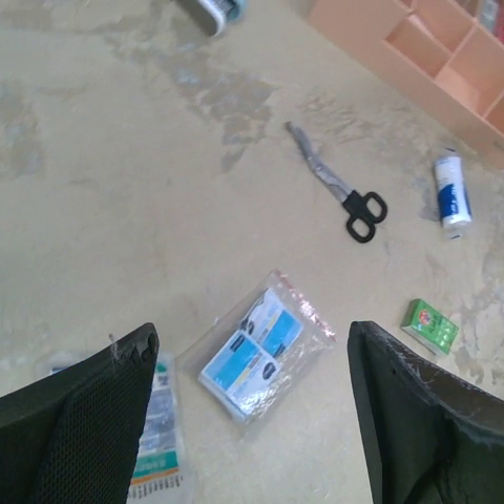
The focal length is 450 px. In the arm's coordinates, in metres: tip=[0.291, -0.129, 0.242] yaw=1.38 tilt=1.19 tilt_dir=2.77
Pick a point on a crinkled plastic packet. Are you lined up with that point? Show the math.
Crinkled plastic packet: pixel (258, 368)
Spot straight below the gripper: (146, 373)
Offset right in the image: about 0.088 m
Offset up in the image: about 0.006 m
Image right, in the arm's axes = (cos(yaw), sin(yaw)) = (cos(1.38), sin(1.38)) = (0.190, 0.982)
Image up, in the arm's axes = (-sin(yaw), cos(yaw)) = (-0.982, 0.190)
Move = offset right * image right + offset up * image up = 0.088 * (0.190, 0.982) + 0.006 * (-0.982, 0.190) = (0.011, 0.088) m
Target = tip + move = (0.291, -0.129) + (0.011, 0.088) = (0.302, -0.041) m
Length of the move = sqrt(0.011^2 + 0.088^2) = 0.089 m
Lined up (within 0.02 m)? 0.089 >= 0.02, so no
